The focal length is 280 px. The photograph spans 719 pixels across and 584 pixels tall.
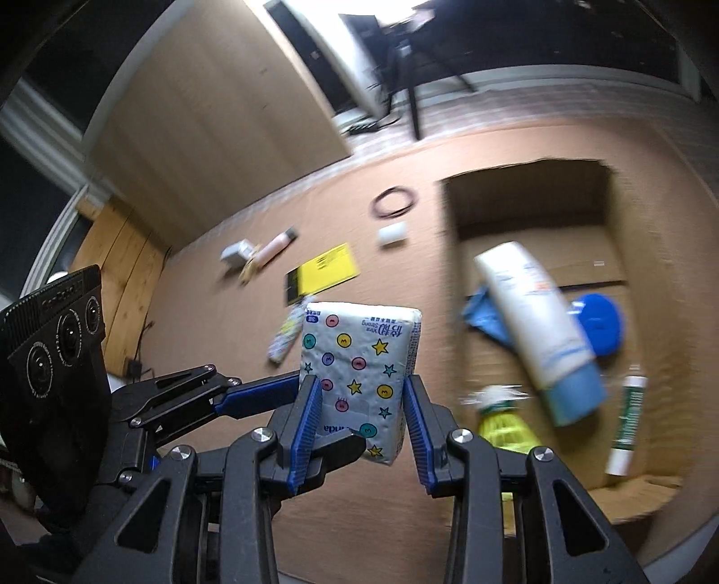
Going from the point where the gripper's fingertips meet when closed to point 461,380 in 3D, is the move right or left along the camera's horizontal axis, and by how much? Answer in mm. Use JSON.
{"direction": "right", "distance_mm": 68}

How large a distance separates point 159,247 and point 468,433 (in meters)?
0.891

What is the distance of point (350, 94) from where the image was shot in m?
0.421

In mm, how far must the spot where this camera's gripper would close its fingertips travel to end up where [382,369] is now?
18

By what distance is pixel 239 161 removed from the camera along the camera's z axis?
1.402 feet

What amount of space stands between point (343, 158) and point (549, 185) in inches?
13.26

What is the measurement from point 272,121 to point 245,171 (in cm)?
12.2

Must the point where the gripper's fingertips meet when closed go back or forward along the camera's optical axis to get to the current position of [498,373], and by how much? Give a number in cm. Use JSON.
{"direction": "forward", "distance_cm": 6.0}

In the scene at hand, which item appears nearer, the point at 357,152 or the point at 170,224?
the point at 357,152

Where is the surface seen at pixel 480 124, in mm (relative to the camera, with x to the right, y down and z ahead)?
(179, -277, 314)

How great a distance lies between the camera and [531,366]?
0.515ft

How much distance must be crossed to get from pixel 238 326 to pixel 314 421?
11.88 inches

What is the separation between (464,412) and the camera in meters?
0.181

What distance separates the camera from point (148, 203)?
50.3 cm

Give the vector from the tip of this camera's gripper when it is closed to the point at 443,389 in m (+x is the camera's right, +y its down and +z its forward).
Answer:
(0.065, 0.026, 0.080)

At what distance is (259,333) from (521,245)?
309 millimetres

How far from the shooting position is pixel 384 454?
0.116 meters

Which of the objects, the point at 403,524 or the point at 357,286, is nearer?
the point at 403,524

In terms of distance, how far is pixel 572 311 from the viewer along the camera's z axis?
16.5cm

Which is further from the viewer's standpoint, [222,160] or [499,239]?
[222,160]

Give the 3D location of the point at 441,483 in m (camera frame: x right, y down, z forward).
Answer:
(0.023, 0.047, 0.063)

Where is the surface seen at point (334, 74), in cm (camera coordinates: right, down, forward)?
(-4.9, -45.3, 38.6)

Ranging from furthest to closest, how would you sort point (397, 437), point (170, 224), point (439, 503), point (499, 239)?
point (170, 224)
point (499, 239)
point (439, 503)
point (397, 437)

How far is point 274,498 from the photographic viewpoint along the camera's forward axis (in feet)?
0.220

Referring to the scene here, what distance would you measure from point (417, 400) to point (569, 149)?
0.359 meters

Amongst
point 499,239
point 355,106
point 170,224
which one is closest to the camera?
point 499,239

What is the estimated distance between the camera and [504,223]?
230 millimetres
